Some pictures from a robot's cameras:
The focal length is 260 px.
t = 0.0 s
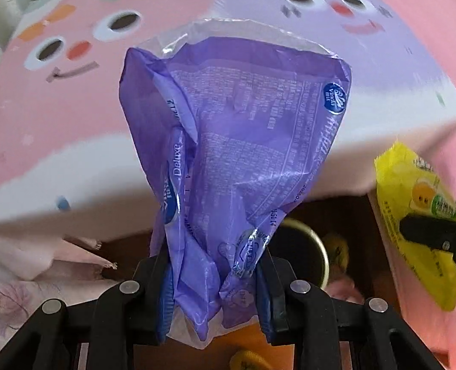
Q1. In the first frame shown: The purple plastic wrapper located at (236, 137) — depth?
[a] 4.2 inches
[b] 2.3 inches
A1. a

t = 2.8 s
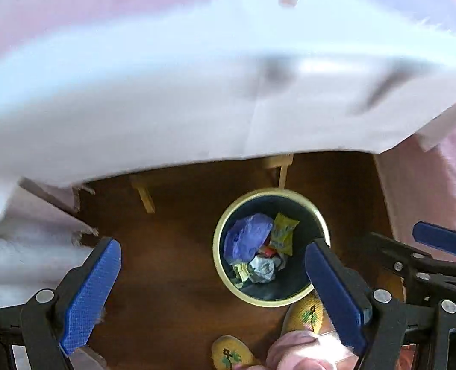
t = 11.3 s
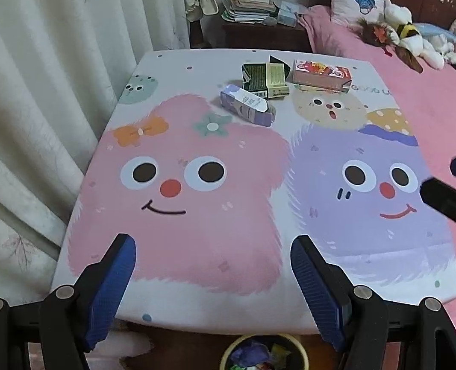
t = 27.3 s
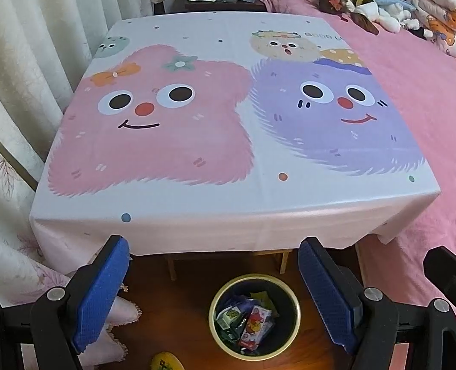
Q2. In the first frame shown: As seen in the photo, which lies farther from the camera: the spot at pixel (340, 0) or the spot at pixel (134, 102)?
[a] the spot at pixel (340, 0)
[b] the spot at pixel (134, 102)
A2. a

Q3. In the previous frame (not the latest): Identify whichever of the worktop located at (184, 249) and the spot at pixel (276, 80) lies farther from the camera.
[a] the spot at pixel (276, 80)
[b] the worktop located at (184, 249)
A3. a

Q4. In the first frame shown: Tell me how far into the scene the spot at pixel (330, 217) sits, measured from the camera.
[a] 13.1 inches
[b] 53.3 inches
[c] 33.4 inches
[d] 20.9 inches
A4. c

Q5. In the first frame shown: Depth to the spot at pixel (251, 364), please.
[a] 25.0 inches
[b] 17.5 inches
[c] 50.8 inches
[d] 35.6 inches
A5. a

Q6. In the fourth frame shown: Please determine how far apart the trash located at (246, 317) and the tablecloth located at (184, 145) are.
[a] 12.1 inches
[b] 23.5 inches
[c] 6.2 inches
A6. b

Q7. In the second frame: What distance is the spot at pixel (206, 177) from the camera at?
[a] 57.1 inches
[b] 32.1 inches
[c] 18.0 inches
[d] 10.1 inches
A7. b

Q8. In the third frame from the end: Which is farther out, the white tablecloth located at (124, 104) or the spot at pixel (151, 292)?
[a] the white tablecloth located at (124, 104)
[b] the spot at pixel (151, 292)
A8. b

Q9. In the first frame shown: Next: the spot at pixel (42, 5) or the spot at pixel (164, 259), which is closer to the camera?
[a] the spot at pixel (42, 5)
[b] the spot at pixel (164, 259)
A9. b

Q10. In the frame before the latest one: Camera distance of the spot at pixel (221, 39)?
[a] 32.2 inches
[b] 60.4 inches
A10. b

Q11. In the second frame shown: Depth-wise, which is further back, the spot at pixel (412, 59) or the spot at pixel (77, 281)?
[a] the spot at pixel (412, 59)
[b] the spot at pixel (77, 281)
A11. a

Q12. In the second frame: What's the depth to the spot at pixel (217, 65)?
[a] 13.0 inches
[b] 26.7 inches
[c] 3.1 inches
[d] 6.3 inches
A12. d

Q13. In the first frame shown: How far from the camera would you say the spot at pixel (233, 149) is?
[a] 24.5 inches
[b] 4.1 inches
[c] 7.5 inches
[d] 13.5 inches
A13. b

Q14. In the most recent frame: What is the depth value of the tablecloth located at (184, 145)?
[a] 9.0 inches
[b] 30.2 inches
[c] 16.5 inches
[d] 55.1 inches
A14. c

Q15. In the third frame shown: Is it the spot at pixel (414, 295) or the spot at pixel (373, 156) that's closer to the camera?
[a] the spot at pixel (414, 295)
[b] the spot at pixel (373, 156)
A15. a

